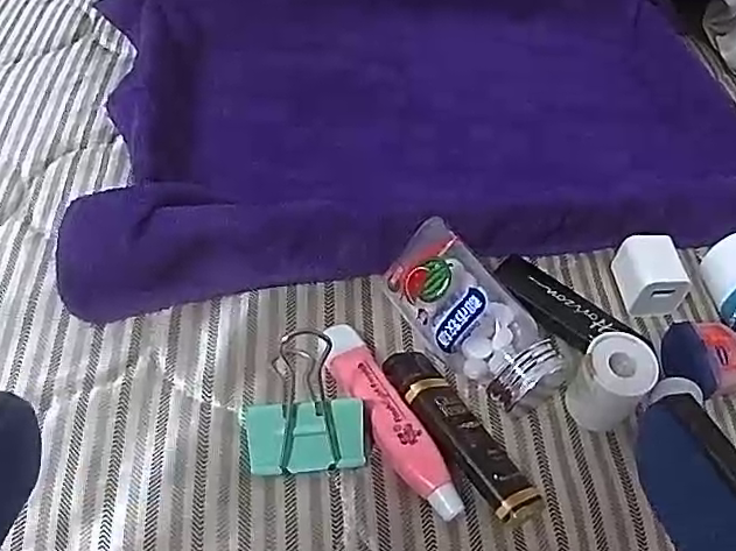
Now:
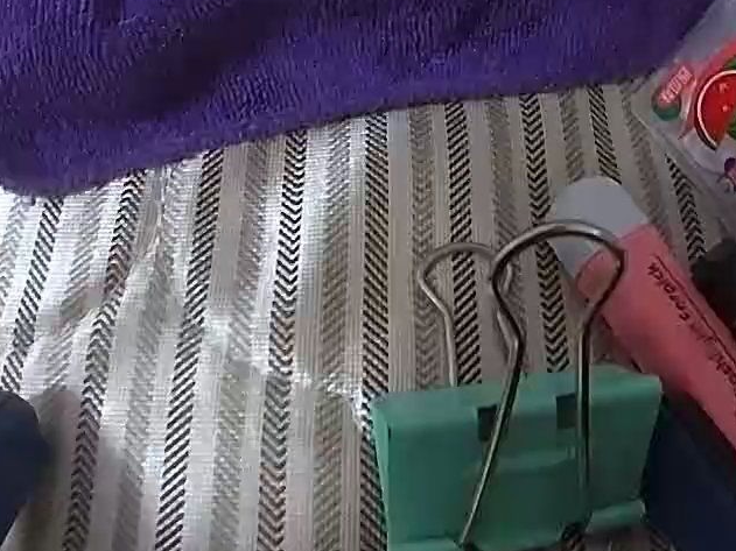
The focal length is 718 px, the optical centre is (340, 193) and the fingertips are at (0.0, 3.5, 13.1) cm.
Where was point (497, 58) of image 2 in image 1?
[312, 263]
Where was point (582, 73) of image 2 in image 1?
[355, 269]
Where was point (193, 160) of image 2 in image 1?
[168, 309]
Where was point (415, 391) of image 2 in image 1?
[261, 407]
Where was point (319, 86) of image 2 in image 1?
[227, 278]
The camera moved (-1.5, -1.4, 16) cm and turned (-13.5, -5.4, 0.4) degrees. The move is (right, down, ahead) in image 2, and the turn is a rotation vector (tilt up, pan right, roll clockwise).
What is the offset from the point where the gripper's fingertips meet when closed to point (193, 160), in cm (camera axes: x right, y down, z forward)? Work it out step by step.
Same point in image 1: (168, 309)
Lens distortion: too large to triangulate
Estimated depth ≈ 13.8 cm
Right of the camera = (x - centre x) · depth / focal length = (193 - 340) · 13.8 / 718 = -2.8 cm
Down from the camera = (y - centre y) · depth / focal length = (160 - 193) · 13.8 / 718 = -0.6 cm
From the fingertips = (right, down, depth) - fingertips = (-2.8, -0.6, 13.8) - (0.0, 3.5, 13.1) = (-2.8, -4.1, 0.7) cm
Would closing now pinch that exact spot? no
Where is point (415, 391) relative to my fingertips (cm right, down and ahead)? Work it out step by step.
Same point in image 1: (261, 407)
Lens distortion: too large to triangulate
Estimated depth ≈ 11.4 cm
Right of the camera = (x - centre x) · depth / focal length = (415 - 340) · 11.4 / 718 = 1.2 cm
Down from the camera = (y - centre y) · depth / focal length = (391 - 193) · 11.4 / 718 = 3.1 cm
From the fingertips = (right, down, depth) - fingertips = (1.2, 3.1, 11.4) - (0.0, 3.5, 13.1) = (1.2, -0.4, -1.7) cm
Would closing now pinch that exact spot? yes
